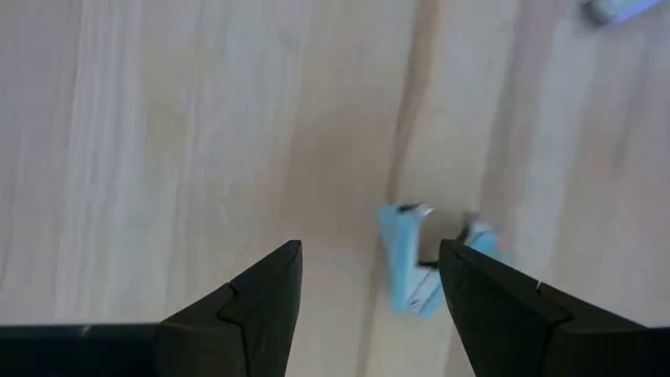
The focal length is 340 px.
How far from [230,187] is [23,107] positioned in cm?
9.0

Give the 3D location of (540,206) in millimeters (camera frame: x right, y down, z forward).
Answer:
(103, 8, 171)

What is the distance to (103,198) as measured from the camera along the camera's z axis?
5.78 inches

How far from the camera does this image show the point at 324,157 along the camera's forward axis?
0.512 ft

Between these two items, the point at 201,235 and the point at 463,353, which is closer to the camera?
the point at 201,235

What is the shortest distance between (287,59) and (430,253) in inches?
4.47

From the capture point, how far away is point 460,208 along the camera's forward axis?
0.17 m

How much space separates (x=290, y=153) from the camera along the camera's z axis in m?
0.15

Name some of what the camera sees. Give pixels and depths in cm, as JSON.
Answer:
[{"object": "pale blue staple remover", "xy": [425, 266], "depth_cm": 15.9}]

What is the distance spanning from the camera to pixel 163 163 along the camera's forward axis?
0.15 metres

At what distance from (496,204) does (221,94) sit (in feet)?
0.46

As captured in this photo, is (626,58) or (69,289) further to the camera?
(626,58)

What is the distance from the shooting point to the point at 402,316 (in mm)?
168

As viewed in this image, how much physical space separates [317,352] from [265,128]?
110 mm

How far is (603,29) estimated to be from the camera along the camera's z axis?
166mm

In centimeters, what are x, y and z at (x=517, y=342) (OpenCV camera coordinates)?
(3.6, 3.0, 6.7)

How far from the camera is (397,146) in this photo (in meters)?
0.16
